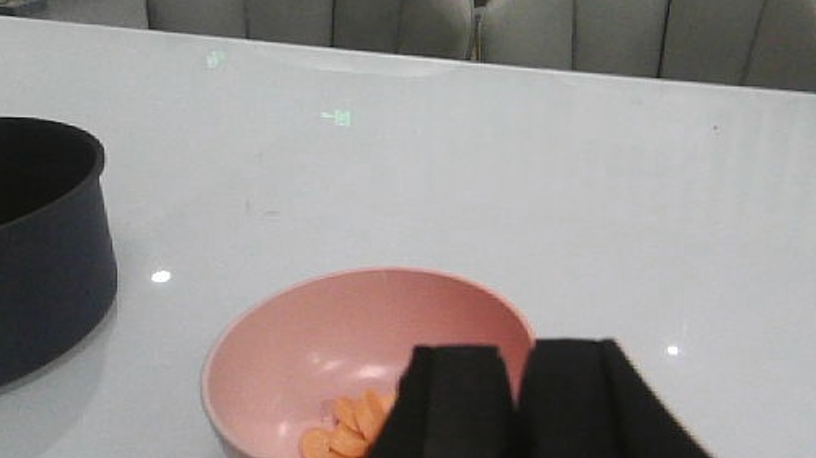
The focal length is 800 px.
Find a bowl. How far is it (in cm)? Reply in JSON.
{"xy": [336, 334], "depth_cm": 40.0}
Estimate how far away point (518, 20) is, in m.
1.098
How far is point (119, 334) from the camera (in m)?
0.436
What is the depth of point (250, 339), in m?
0.362
